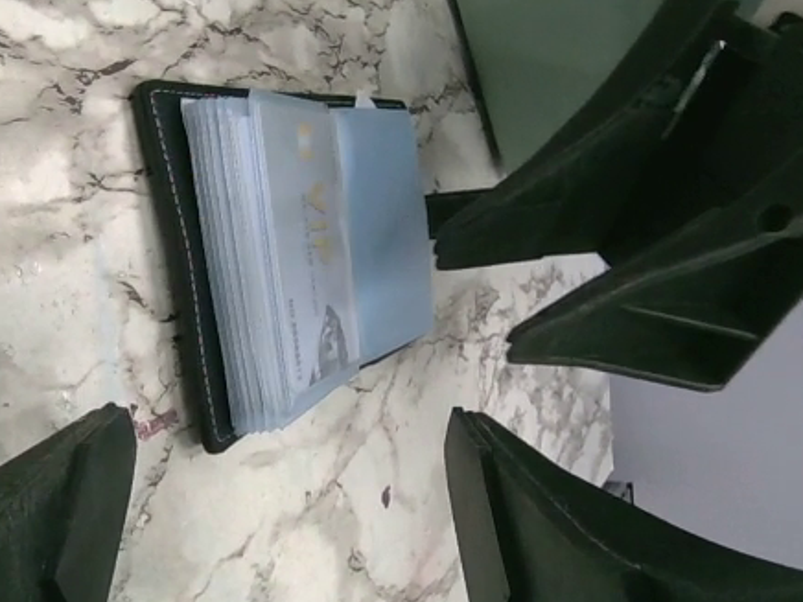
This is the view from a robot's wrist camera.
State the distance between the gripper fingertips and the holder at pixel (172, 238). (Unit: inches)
approx 3.0 inches
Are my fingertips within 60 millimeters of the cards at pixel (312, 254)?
Nope.
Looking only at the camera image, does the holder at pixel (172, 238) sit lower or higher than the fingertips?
Higher.
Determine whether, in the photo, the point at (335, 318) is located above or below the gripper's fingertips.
Above.
